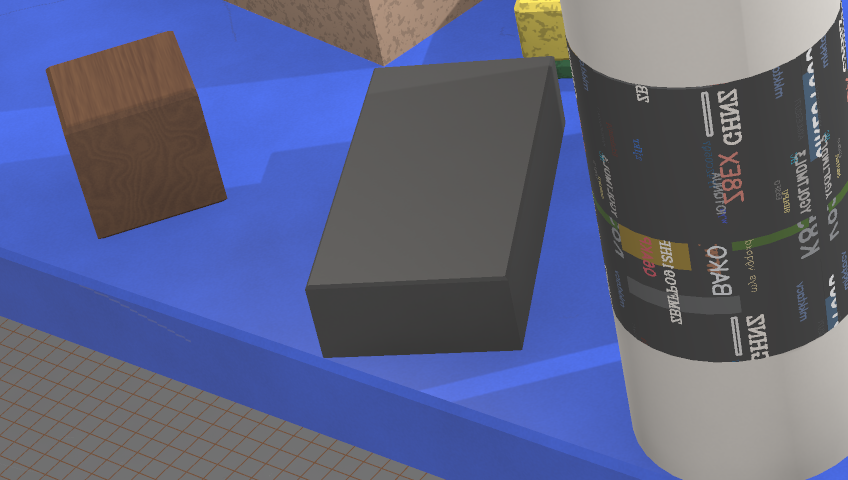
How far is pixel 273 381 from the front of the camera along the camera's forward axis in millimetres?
641

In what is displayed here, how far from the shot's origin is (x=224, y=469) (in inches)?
76.63

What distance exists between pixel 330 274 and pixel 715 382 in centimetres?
12.1

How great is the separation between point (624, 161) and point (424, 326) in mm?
118

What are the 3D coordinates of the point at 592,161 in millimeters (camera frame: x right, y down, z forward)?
(38, -18, 522)

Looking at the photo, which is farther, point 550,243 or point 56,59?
point 56,59

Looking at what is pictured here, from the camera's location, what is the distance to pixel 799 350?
0.530 meters

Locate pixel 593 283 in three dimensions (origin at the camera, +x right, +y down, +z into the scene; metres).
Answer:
(0.046, 0.012, 0.628)

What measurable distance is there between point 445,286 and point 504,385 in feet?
0.097

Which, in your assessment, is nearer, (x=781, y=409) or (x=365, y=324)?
(x=781, y=409)

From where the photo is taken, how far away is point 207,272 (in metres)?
0.664

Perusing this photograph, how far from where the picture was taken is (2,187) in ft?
2.360

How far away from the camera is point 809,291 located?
52.2 cm

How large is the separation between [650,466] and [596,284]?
75 millimetres

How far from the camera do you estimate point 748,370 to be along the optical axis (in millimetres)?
531

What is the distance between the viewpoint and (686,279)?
0.518 m

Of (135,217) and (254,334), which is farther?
(135,217)
